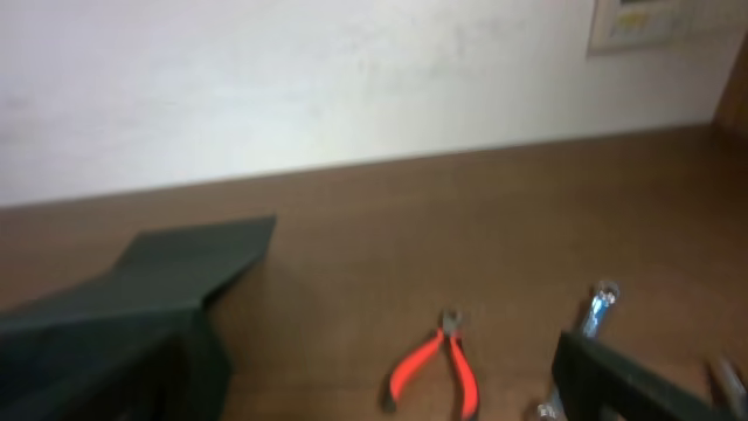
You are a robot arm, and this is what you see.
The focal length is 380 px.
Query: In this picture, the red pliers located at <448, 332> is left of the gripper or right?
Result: Right, no doubt.
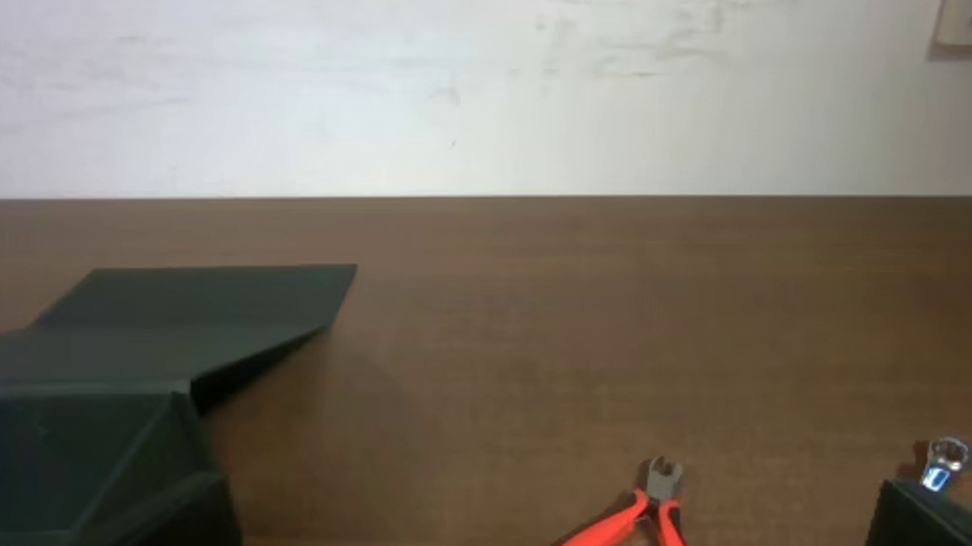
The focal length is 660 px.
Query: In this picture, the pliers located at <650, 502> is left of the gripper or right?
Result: Right, no doubt.
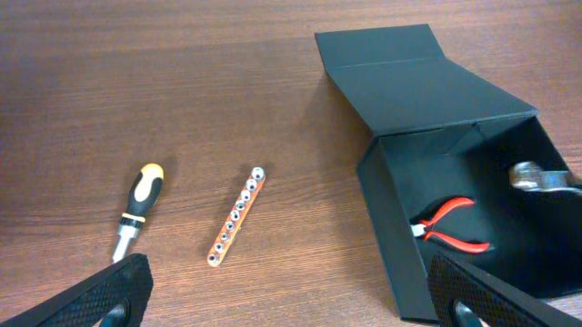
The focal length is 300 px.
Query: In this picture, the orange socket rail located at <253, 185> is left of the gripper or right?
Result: Left, no doubt.
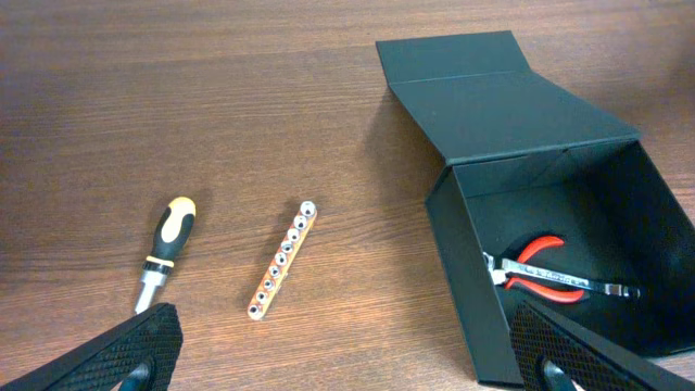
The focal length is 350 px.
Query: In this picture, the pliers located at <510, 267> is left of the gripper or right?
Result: Right, no doubt.
